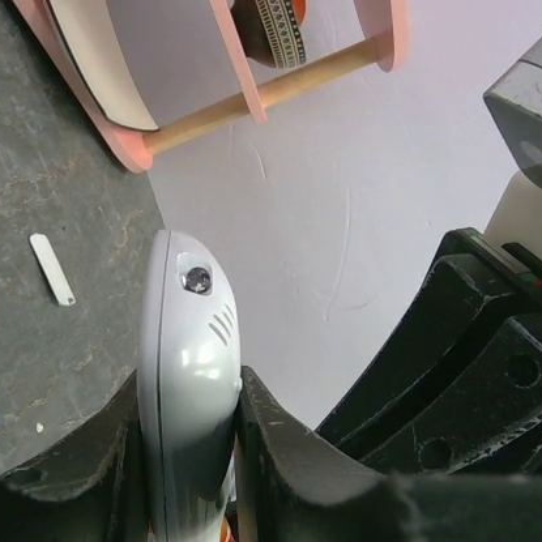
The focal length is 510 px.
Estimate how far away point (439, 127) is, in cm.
71.8
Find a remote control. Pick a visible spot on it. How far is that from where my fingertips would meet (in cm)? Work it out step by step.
Where the fingertips would meet: at (194, 381), depth ~ 14.9 cm
Remote control: at (184, 328), depth ~ 9.9 cm
Ahead = object depth - fingertip depth = 9.9 - 14.9 = -5.0 cm
Right of the fingertips ~ -0.1 cm
Down from the fingertips ~ -1.7 cm
Straight-line distance = sqrt(ahead**2 + right**2 + down**2) = sqrt((-5.0)**2 + (-0.1)**2 + (-1.7)**2) = 5.3 cm
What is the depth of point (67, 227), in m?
0.464
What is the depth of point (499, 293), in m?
0.136
